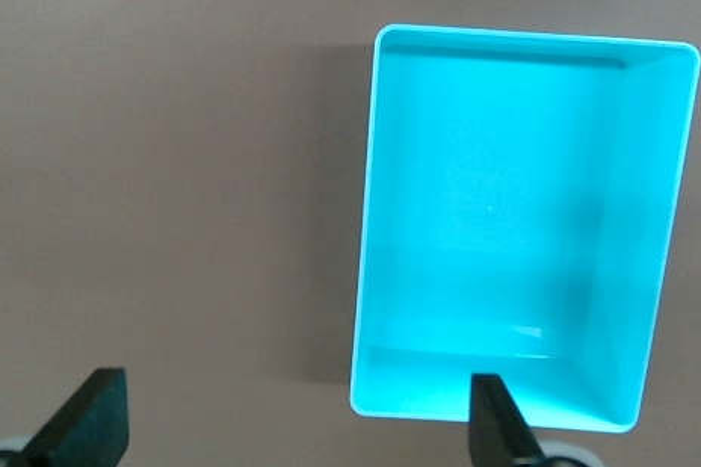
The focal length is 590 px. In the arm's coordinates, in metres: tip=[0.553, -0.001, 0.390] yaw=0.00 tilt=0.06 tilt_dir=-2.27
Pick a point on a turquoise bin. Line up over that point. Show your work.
Turquoise bin: pixel (524, 163)
Spot straight below the gripper: (343, 164)
Gap right in the picture: about 0.170 m
Gap up in the picture: about 0.000 m
Picture right, in the arm's axes = (cos(yaw), sin(yaw)) = (cos(0.00), sin(0.00)) = (1.000, 0.000)
Picture up, in the arm's axes = (-sin(yaw), cos(yaw)) = (0.000, 1.000)
Move = gap right * picture right + gap up * picture up = 0.170 * (1.000, 0.000) + 0.000 * (0.000, 1.000) = (0.170, 0.000) m
Goal = tip + move = (0.553, -0.001) + (0.170, 0.000) = (0.723, -0.001) m
Distance to move = sqrt(0.170^2 + 0.000^2) = 0.170 m
Already lined up (within 0.02 m)? 0.170 >= 0.02, so no
